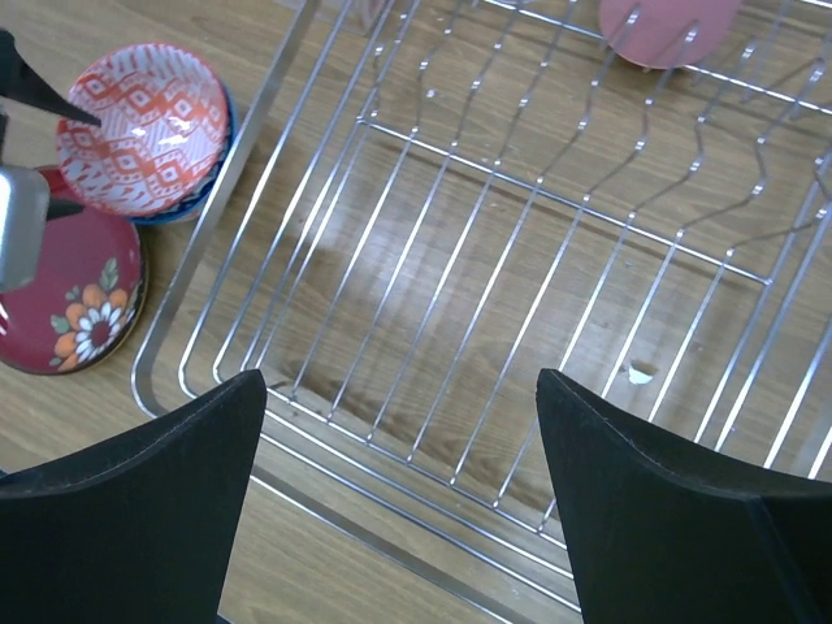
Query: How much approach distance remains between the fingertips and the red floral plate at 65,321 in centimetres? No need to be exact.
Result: 17
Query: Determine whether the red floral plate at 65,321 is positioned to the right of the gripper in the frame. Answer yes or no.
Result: No.
